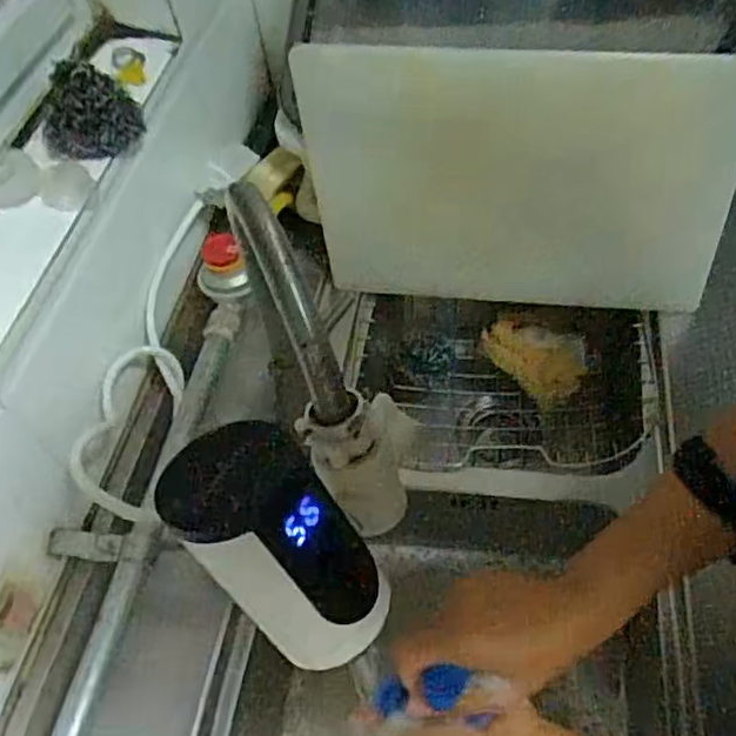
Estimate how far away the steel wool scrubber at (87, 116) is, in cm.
53.7
